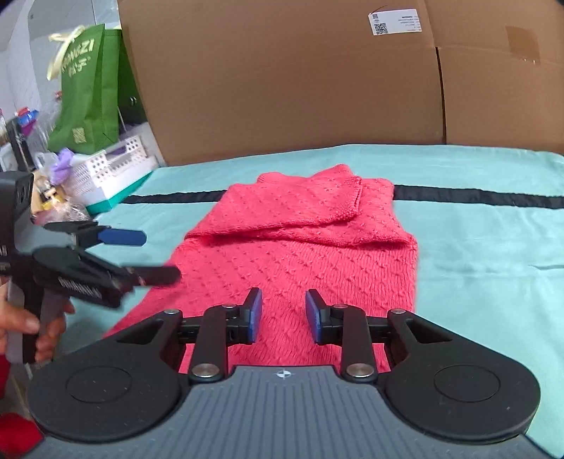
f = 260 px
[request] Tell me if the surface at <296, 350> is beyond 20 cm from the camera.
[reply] No.
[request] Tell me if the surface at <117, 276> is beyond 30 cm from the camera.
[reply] No.
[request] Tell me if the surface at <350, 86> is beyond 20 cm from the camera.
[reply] Yes.
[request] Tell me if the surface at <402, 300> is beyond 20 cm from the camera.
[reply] No.
